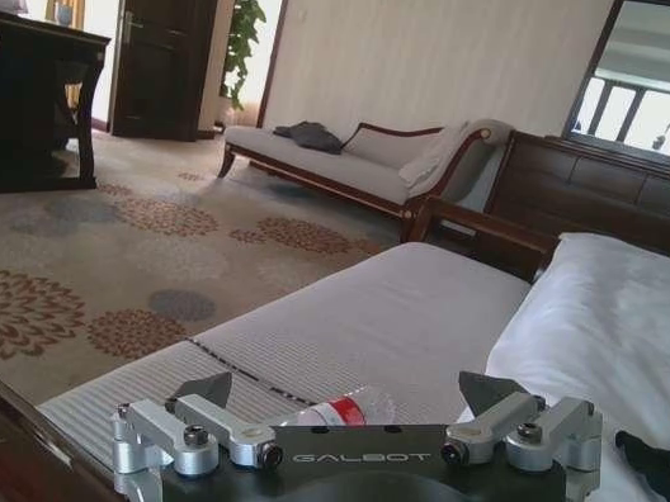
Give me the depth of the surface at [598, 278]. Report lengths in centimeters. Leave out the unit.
113.3
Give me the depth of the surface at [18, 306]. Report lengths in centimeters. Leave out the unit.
148.7
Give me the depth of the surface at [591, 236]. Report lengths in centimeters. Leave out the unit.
161.7
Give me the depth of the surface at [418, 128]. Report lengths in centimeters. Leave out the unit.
373.3
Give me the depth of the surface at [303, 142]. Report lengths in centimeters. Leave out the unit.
355.6
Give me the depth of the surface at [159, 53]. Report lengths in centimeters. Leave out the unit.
418.1
